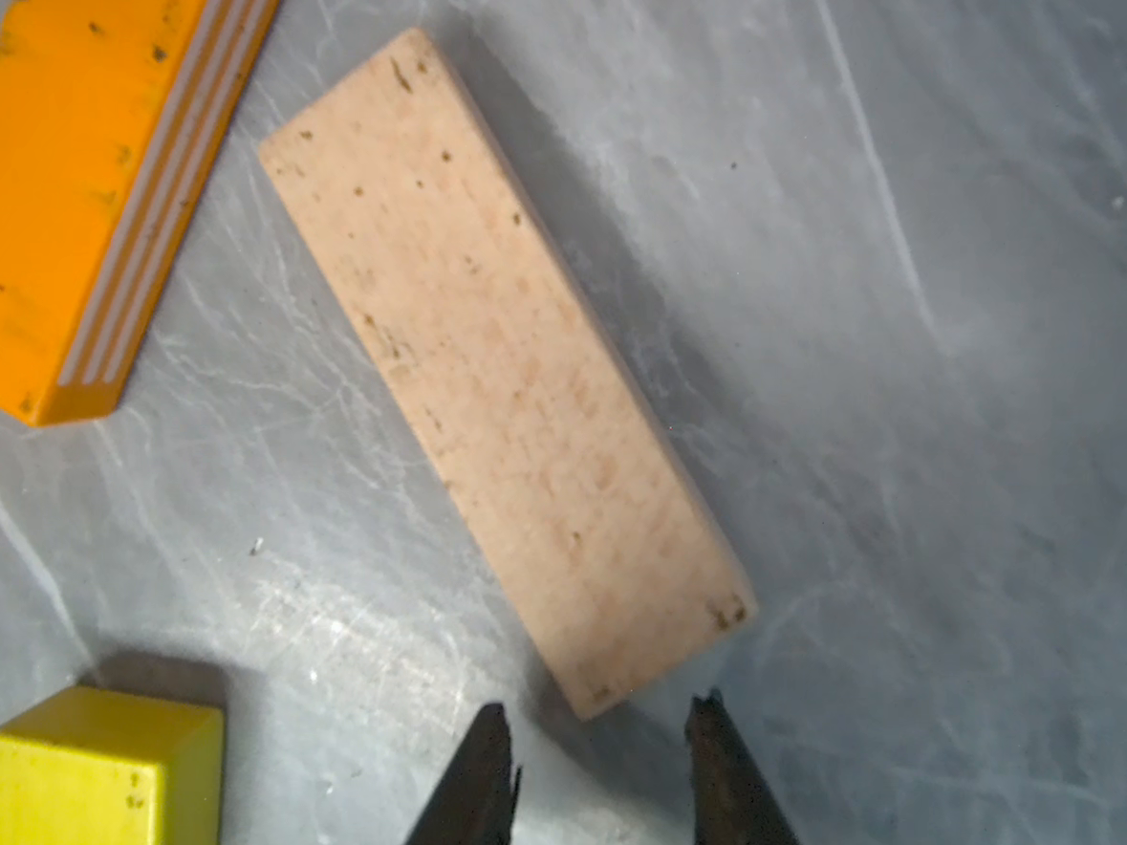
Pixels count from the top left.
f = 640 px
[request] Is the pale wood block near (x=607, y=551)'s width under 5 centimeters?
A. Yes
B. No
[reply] A
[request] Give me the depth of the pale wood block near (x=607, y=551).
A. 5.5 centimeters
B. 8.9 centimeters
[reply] B
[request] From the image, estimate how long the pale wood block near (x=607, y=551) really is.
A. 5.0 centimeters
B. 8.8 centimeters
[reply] B
